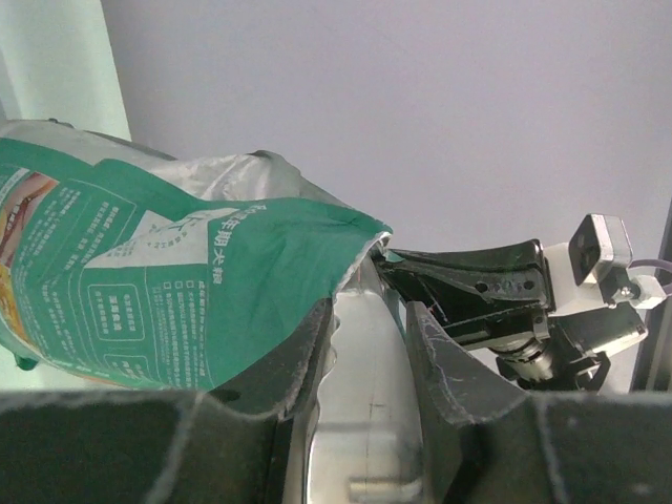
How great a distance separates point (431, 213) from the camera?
0.812 metres

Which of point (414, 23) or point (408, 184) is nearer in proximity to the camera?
point (414, 23)

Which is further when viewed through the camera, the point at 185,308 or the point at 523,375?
the point at 523,375

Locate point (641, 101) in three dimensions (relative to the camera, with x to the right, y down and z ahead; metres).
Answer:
(0.536, -0.266, 0.739)

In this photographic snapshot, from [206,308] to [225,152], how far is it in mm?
583

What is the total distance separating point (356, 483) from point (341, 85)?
0.710 meters

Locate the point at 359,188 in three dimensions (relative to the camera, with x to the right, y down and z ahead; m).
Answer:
(0.043, -0.111, 0.793)

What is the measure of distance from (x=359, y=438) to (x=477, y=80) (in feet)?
2.446

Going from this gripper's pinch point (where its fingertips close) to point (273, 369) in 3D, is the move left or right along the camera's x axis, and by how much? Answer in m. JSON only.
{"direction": "left", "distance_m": 0.024}

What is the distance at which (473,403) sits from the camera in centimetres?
6.7

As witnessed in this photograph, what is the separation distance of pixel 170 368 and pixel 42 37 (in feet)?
1.400

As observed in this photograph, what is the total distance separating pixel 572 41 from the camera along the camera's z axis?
2.304 feet

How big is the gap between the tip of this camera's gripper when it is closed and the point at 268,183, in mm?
160

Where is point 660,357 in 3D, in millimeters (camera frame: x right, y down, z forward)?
(1807, 588, 2325)

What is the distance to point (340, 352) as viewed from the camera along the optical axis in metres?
0.119

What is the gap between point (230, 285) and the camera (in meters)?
0.219

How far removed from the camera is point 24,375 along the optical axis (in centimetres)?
42.8

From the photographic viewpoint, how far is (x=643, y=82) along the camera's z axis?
727 mm

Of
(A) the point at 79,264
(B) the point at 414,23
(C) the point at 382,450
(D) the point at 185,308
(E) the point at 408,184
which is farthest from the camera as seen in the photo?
(E) the point at 408,184

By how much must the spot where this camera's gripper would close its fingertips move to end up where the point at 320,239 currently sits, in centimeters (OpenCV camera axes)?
(-1.9, -2.3, 5.8)

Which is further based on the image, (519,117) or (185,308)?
(519,117)

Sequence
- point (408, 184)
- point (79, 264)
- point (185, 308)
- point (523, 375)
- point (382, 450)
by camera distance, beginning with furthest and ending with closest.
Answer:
1. point (408, 184)
2. point (523, 375)
3. point (79, 264)
4. point (185, 308)
5. point (382, 450)

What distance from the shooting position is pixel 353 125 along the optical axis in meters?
0.751

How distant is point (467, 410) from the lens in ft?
0.210

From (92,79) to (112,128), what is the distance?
2.52 inches

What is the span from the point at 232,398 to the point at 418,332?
0.172 feet

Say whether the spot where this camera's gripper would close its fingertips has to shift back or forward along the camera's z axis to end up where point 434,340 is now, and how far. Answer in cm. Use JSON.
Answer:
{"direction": "back", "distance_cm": 4.7}
